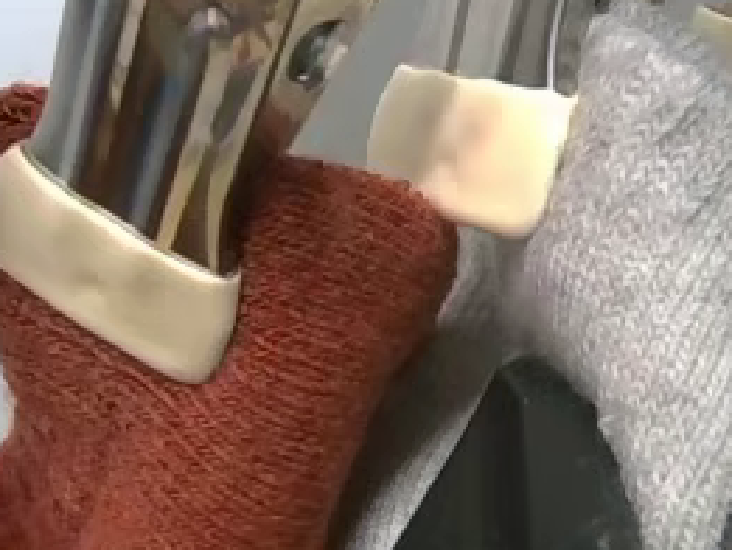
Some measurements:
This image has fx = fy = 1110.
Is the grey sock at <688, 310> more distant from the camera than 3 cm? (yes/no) yes
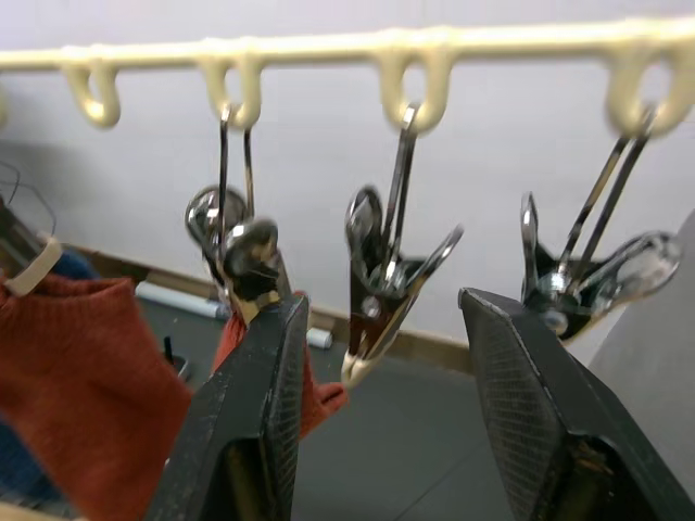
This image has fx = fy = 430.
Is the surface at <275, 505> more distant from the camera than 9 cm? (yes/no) no
